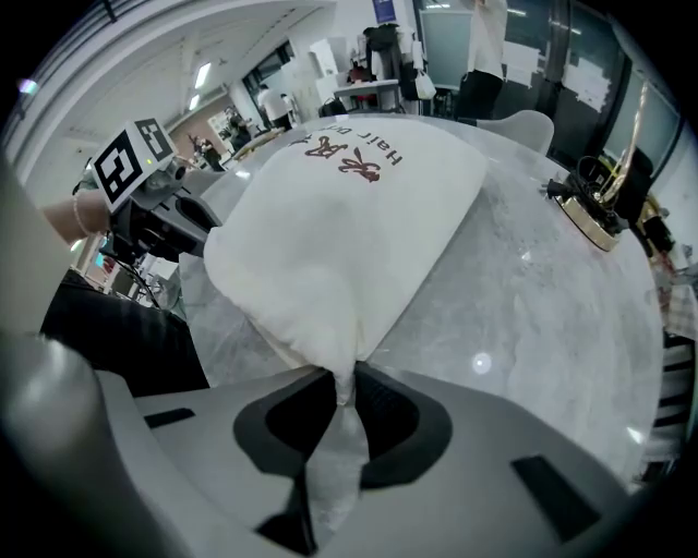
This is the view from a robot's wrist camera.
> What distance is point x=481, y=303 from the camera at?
around 10.8 cm
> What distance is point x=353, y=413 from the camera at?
around 9.4 cm
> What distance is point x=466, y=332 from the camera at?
around 10.3 cm
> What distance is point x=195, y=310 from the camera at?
around 17.4 cm
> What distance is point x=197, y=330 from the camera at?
around 15.8 cm
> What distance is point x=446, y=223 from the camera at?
around 13.2 cm
